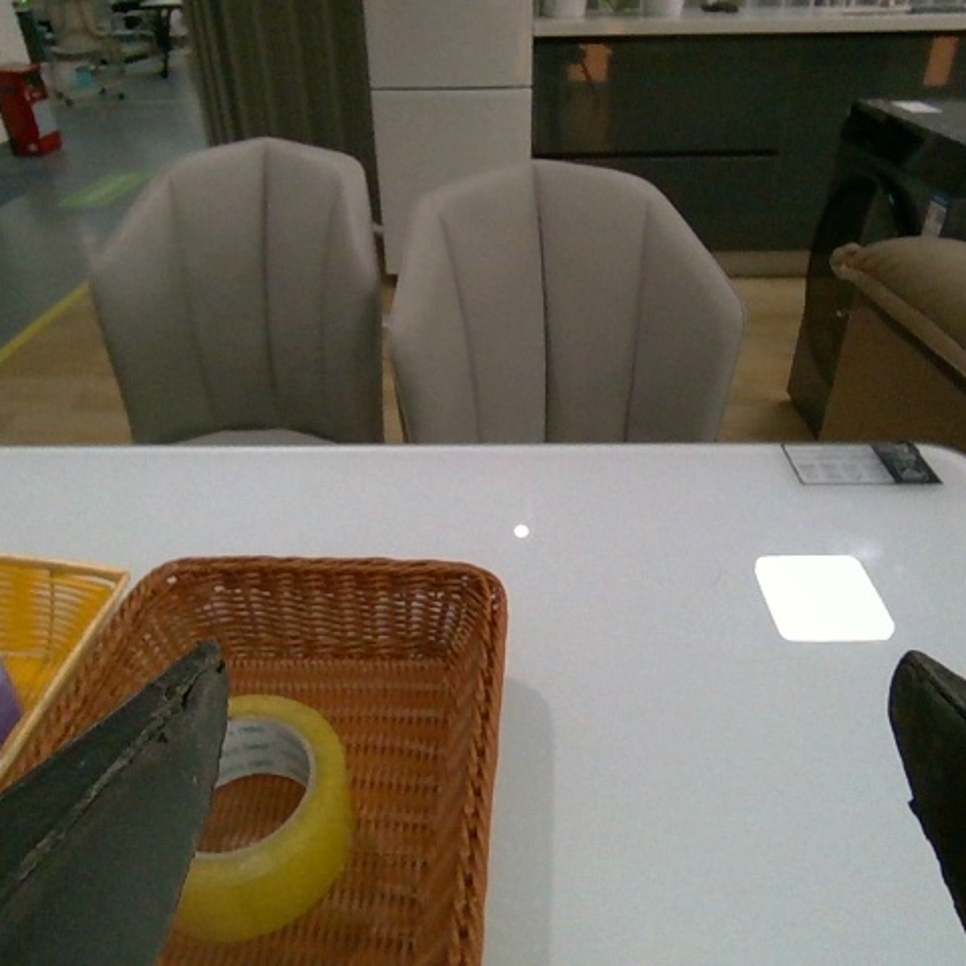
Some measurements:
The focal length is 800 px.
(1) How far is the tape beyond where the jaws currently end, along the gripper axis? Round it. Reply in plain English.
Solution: The tape: 14 centimeters.
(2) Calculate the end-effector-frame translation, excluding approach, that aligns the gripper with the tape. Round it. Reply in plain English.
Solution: 12 centimeters to the left and 27 centimeters down.
